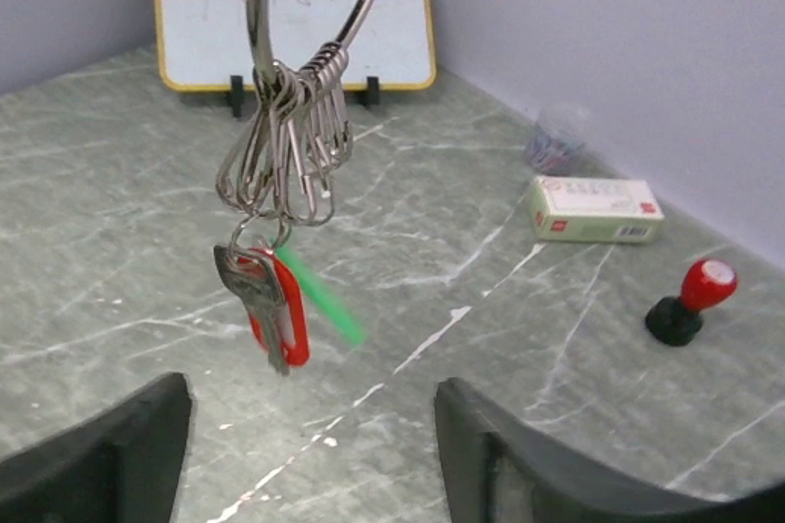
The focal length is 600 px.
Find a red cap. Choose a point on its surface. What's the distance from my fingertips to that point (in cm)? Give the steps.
Where the fingertips would meet: at (323, 383), depth ~ 14.9 cm
Red cap: at (709, 282), depth ~ 45.4 cm
Forward = object depth - fingertip depth = 45.4 - 14.9 = 30.5 cm
Right of the fingertips ~ 29.1 cm
Down from the fingertips ~ -4.2 cm
Total distance = sqrt(forward**2 + right**2 + down**2) = sqrt(30.5**2 + 29.1**2 + (-4.2)**2) = 42.4 cm
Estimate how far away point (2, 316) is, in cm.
45.6
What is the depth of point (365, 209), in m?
0.568
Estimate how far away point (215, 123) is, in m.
0.627
